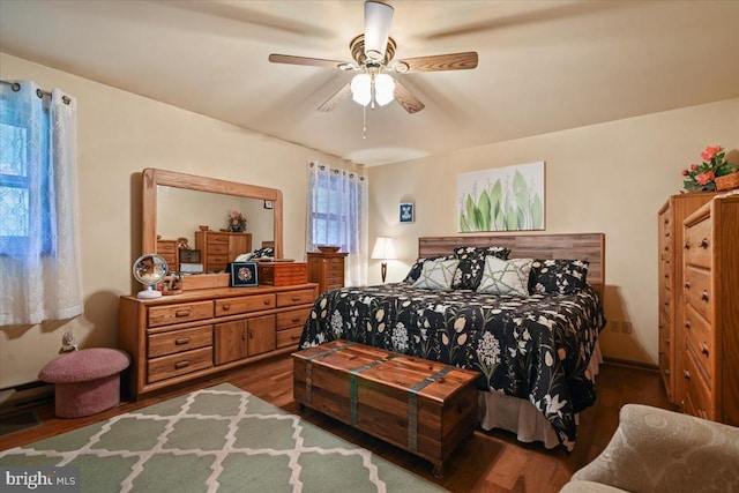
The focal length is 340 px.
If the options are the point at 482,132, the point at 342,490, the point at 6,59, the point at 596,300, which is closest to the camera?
the point at 342,490

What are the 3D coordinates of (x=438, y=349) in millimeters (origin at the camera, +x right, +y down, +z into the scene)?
(449, 671, 2199)

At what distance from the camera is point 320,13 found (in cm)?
187

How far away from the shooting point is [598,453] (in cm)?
185

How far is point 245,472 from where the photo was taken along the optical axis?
1691 mm

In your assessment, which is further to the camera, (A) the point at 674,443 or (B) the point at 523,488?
(B) the point at 523,488

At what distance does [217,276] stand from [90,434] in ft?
5.12

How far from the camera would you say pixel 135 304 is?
253 cm

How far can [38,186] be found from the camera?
2322 mm

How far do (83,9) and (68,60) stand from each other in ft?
2.39

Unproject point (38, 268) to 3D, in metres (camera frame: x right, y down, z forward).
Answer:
(-2.27, 0.15, 2.31)

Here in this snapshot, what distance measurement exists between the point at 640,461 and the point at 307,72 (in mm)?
2716

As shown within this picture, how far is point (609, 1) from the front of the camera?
1757mm

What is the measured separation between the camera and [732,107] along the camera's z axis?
9.37 ft

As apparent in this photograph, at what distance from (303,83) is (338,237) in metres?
2.36

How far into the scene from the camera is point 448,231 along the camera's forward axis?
4.42 m

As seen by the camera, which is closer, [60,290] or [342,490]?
[342,490]

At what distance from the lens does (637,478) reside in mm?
915

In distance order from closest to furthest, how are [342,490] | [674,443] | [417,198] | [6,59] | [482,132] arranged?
1. [674,443]
2. [342,490]
3. [6,59]
4. [482,132]
5. [417,198]

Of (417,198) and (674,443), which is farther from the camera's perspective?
(417,198)

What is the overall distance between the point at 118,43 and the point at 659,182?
448cm

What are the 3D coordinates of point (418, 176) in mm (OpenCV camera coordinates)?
(687, -986, 4715)

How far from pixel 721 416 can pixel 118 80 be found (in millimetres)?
3974
